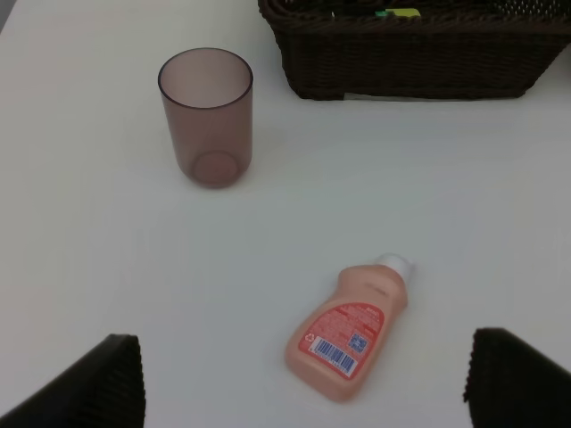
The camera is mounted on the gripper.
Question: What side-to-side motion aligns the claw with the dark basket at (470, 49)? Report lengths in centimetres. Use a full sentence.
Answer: In the left-right direction, the dark basket at (470, 49) is displaced from the claw by 15.6 cm right.

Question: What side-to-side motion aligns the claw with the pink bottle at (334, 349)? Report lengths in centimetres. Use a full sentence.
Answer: In the left-right direction, the pink bottle at (334, 349) is displaced from the claw by 2.7 cm right.

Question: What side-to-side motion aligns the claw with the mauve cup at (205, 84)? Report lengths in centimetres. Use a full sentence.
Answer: In the left-right direction, the mauve cup at (205, 84) is displaced from the claw by 7.0 cm left.

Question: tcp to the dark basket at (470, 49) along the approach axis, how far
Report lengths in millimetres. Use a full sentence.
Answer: The gripper's remaining advance to be level with the dark basket at (470, 49) is 391 mm.

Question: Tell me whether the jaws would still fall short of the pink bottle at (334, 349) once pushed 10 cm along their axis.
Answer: yes

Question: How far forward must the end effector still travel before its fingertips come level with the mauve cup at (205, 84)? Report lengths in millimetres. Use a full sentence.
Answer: The mauve cup at (205, 84) lies ahead of the gripper tips, along the gripper axis, by 345 mm.

